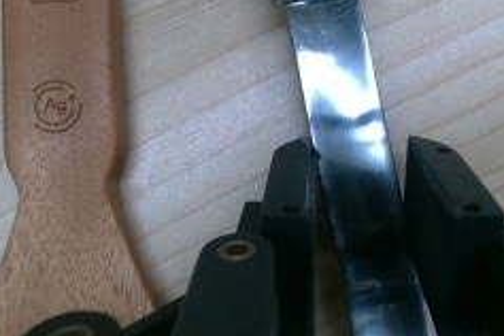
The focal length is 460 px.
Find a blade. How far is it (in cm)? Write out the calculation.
Location: (347, 128)
Endpoints: (329, 211), (398, 196)
Apparent span = sqrt((398 - 329)**2 + (211 - 196)**2) = 71 px
Physical span ~ 1.4 cm
Depth = focal length * physical span / apparent span = 460 * 1.4 / 71 = 9.1 cm
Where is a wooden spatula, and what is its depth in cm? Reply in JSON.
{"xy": [66, 271], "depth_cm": 10.1}
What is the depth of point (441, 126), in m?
0.116
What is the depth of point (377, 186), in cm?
8.9
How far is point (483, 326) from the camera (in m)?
0.078
